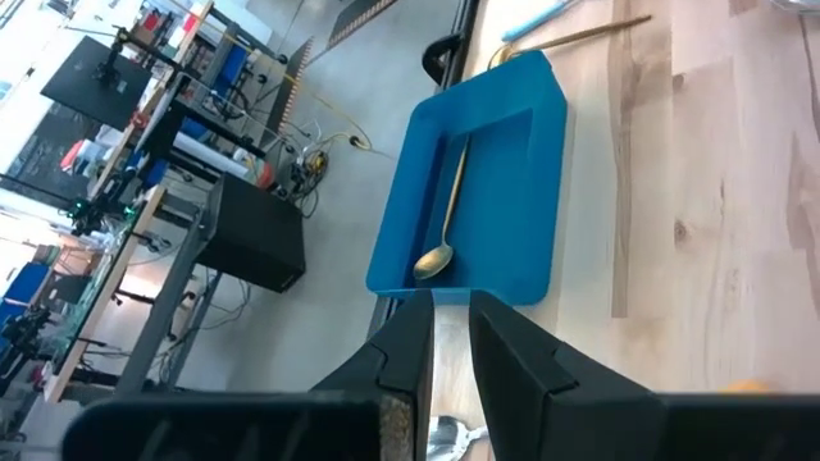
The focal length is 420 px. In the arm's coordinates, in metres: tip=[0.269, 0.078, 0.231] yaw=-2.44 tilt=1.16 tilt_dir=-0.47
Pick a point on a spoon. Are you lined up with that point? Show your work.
Spoon: at (437, 258)
Spot straight below the gripper: (697, 445)
Gap right in the picture: about -0.171 m
Gap up in the picture: about 0.205 m
Picture right, in the arm's axes = (cos(yaw), sin(yaw)) = (cos(-2.44), sin(-2.44)) = (-0.764, -0.645)
Picture up, in the arm's axes = (-sin(yaw), cos(yaw)) = (0.645, -0.764)
Move = gap right * picture right + gap up * picture up = -0.171 * (-0.764, -0.645) + 0.205 * (0.645, -0.764) = (0.263, -0.046) m
New position = tip + move = (0.269, 0.078) + (0.263, -0.046) = (0.532, 0.032) m
Length of the move = sqrt(0.263^2 + (-0.046)^2) = 0.267 m
Lined up (within 0.02 m)? 0.267 >= 0.02, so no
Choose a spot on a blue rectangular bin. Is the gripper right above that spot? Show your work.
Blue rectangular bin: at (505, 108)
Spot straight below the gripper: (697, 445)
Gap right in the picture: about -0.058 m
Gap up in the picture: about 0.366 m
Picture right, in the arm's axes = (cos(yaw), sin(yaw)) = (cos(-2.44), sin(-2.44)) = (-0.764, -0.645)
Picture up, in the arm's axes = (-sin(yaw), cos(yaw)) = (0.645, -0.764)
Move = gap right * picture right + gap up * picture up = -0.058 * (-0.764, -0.645) + 0.366 * (0.645, -0.764) = (0.280, -0.242) m
New position = tip + move = (0.269, 0.078) + (0.280, -0.242) = (0.549, -0.164) m
Length of the move = sqrt(0.280^2 + (-0.242)^2) = 0.370 m
Lined up (within 0.02 m)? 0.370 >= 0.02, so no
